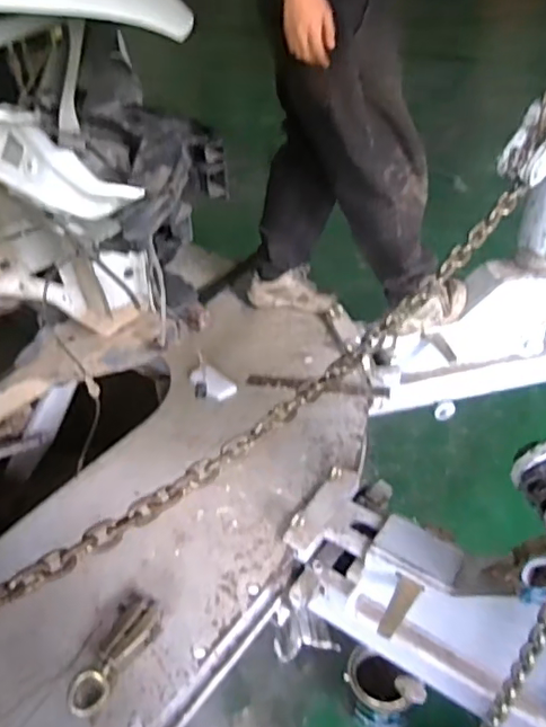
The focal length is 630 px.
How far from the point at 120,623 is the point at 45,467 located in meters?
0.88

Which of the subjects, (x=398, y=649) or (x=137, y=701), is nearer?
(x=137, y=701)

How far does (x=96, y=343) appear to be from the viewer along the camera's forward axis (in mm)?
1099

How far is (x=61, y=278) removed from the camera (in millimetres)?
1038

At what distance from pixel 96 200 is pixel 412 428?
67.26 inches

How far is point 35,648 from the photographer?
1.13 meters

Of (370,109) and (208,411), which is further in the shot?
(208,411)

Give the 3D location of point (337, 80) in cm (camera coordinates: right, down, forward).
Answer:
(13.0, -56.4, 127.0)

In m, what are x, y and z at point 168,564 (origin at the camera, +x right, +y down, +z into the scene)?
(-0.200, 0.386, 1.206)

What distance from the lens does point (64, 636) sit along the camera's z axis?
45.02 inches

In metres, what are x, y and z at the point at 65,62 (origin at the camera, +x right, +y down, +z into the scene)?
(-0.305, -0.444, 0.941)

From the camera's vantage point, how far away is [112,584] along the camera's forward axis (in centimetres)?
119.2

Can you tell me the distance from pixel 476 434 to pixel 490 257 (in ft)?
2.27

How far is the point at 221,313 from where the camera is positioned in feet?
5.90

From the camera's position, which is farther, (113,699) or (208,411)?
(208,411)

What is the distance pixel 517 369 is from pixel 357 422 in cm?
61.4

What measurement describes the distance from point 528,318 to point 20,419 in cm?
148.9

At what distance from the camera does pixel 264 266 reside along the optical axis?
177.7cm

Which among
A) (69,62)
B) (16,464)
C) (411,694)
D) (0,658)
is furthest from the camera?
(16,464)

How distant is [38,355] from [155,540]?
43.3cm

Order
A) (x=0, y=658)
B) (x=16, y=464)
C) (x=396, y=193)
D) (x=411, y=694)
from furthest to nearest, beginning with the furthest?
(x=16, y=464)
(x=396, y=193)
(x=411, y=694)
(x=0, y=658)

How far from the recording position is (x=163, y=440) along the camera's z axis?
1470 mm

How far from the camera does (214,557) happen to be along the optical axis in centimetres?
121.4
